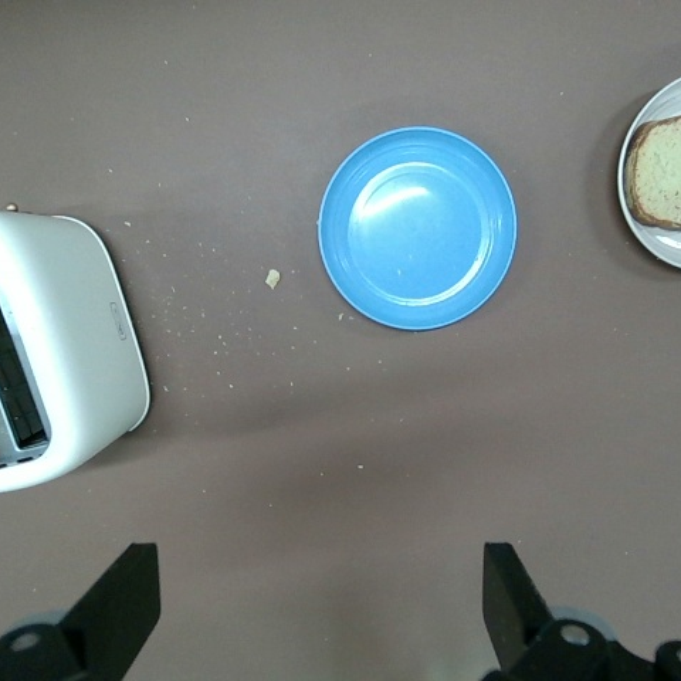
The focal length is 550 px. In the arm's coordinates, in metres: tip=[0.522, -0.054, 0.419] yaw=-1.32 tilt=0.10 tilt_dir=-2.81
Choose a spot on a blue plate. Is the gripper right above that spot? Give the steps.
Blue plate: pixel (417, 220)
Where the gripper would land: (344, 331)
Error right in the picture ≈ 0.078 m
Error up in the picture ≈ 0.113 m
Picture right, in the arm's axes = (cos(yaw), sin(yaw)) = (cos(-1.32), sin(-1.32)) = (0.248, -0.969)
Picture up, in the arm's axes = (-sin(yaw), cos(yaw)) = (0.969, 0.248)
Move = error right × picture right + error up × picture up = 0.078 × (0.248, -0.969) + 0.113 × (0.969, 0.248) = (0.129, -0.048) m
New position = tip + move = (0.522, -0.054) + (0.129, -0.048) = (0.651, -0.102) m
Length of the move = √(0.129² + (-0.048)²) = 0.138 m
Lined up (within 0.02 m)? 0.138 ≥ 0.02, so no
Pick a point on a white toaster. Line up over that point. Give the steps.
White toaster: pixel (23, 284)
Where the gripper would land: (344, 331)
Error right in the picture ≈ -0.239 m
Error up in the picture ≈ 0.066 m
Picture right, in the arm's axes = (cos(yaw), sin(yaw)) = (cos(-1.32), sin(-1.32)) = (0.248, -0.969)
Picture up, in the arm's axes = (-sin(yaw), cos(yaw)) = (0.969, 0.248)
Move = error right × picture right + error up × picture up = -0.239 × (0.248, -0.969) + 0.066 × (0.969, 0.248) = (0.005, 0.248) m
New position = tip + move = (0.522, -0.054) + (0.005, 0.248) = (0.527, 0.194) m
Length of the move = √(0.005² + 0.248²) = 0.248 m
Already lined up (within 0.02 m)? 0.248 ≥ 0.02, so no
